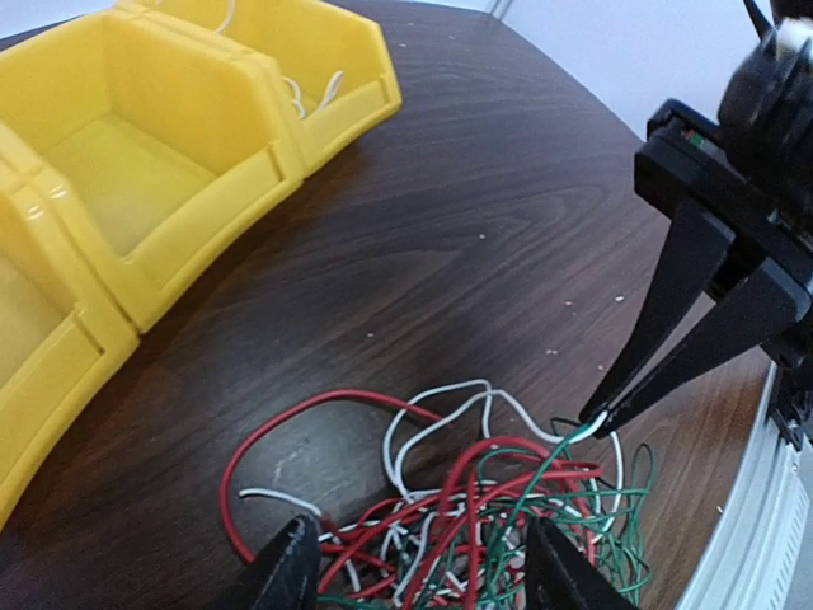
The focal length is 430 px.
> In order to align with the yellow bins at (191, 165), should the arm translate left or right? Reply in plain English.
Horizontally, the yellow bins at (191, 165) is offset from the gripper to the left.
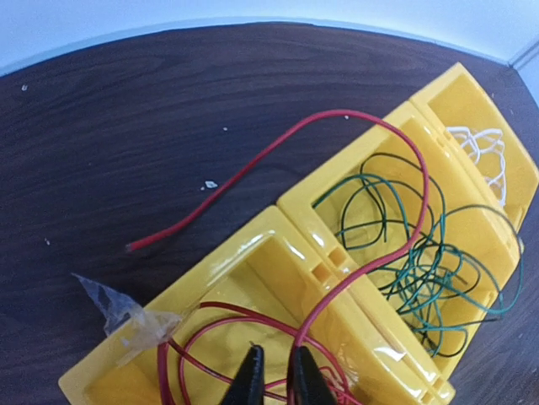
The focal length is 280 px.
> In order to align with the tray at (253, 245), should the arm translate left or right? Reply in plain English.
Horizontally, the tray at (253, 245) is offset from the gripper to the left.
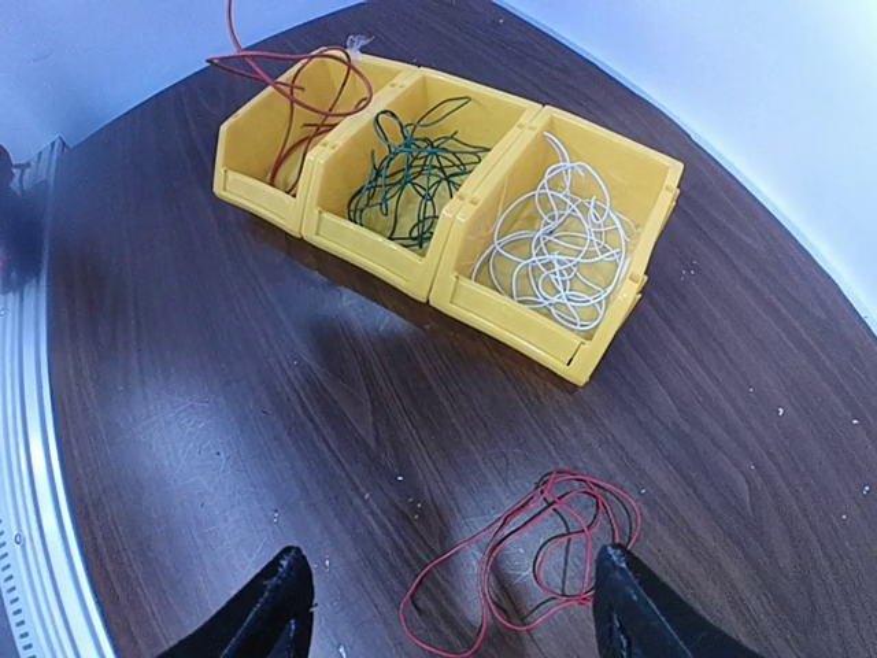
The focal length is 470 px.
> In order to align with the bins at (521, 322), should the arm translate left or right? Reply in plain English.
Horizontally, the bins at (521, 322) is offset from the gripper to the right.
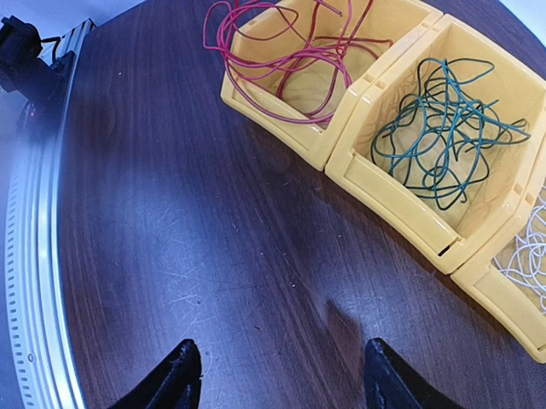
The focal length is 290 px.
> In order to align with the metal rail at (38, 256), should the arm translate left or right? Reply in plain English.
Horizontally, the metal rail at (38, 256) is offset from the gripper to the left.
